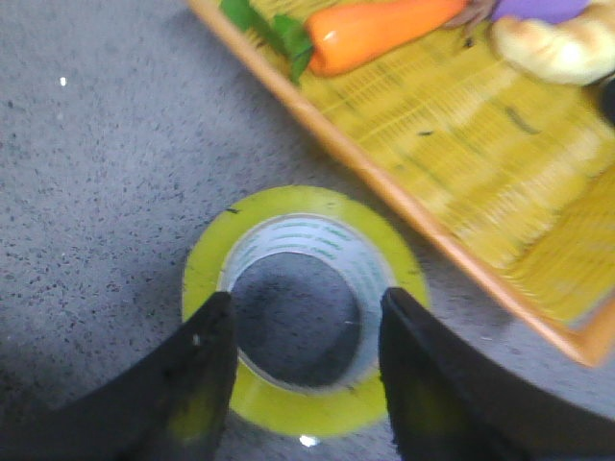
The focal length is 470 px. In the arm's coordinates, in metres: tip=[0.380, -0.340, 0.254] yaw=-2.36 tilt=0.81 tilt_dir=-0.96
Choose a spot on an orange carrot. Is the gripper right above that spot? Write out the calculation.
Orange carrot: at (351, 34)
Spot straight below the gripper: (264, 378)
Offset right in the picture ≈ 0.042 m
Offset up in the picture ≈ 0.200 m
Picture right, in the arm's axes = (cos(yaw), sin(yaw)) = (cos(-2.36), sin(-2.36)) = (-0.710, -0.704)
Picture up, in the arm's axes = (-sin(yaw), cos(yaw)) = (0.704, -0.710)
Move = offset right × picture right + offset up × picture up = 0.042 × (-0.710, -0.704) + 0.200 × (0.704, -0.710) = (0.111, -0.172) m
New position = tip + move = (0.380, -0.340) + (0.111, -0.172) = (0.491, -0.512) m
Length of the move = √(0.111² + (-0.172)²) = 0.205 m
Lined up (within 0.02 m)? 0.205 ≥ 0.02, so no
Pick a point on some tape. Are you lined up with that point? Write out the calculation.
Tape: at (312, 221)
Spot straight below the gripper: (264, 378)
Offset right in the picture ≈ 0.022 m
Offset up in the picture ≈ 0.076 m
Picture right, in the arm's axes = (cos(yaw), sin(yaw)) = (cos(-2.36), sin(-2.36)) = (-0.710, -0.704)
Picture up, in the arm's axes = (-sin(yaw), cos(yaw)) = (0.704, -0.710)
Move = offset right × picture right + offset up × picture up = 0.022 × (-0.710, -0.704) + 0.076 × (0.704, -0.710) = (0.038, -0.069) m
New position = tip + move = (0.380, -0.340) + (0.038, -0.069) = (0.418, -0.409) m
Length of the move = √(0.038² + (-0.069)²) = 0.079 m
Lined up (within 0.02 m)? 0.079 ≥ 0.02, so no
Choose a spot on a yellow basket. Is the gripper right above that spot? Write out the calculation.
Yellow basket: at (492, 157)
Spot straight below the gripper: (264, 378)
Offset right in the picture ≈ 0.147 m
Offset up in the picture ≈ 0.147 m
Picture right, in the arm's axes = (cos(yaw), sin(yaw)) = (cos(-2.36), sin(-2.36)) = (-0.710, -0.704)
Picture up, in the arm's axes = (-sin(yaw), cos(yaw)) = (0.704, -0.710)
Move = offset right × picture right + offset up × picture up = 0.147 × (-0.710, -0.704) + 0.147 × (0.704, -0.710) = (-0.001, -0.208) m
New position = tip + move = (0.380, -0.340) + (-0.001, -0.208) = (0.379, -0.548) m
Length of the move = √((-0.001)² + (-0.208)²) = 0.208 m
Lined up (within 0.02 m)? 0.208 ≥ 0.02, so no
